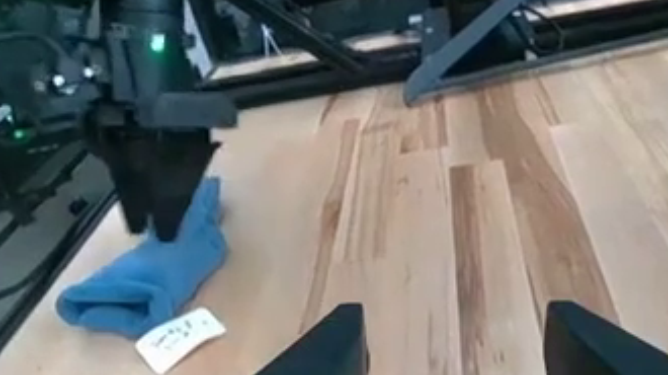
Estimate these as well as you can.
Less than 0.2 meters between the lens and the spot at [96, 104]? No.
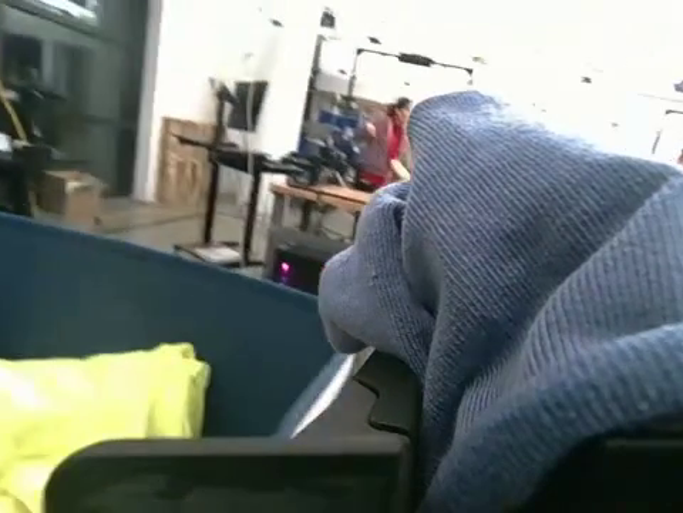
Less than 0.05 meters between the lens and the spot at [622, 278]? No.
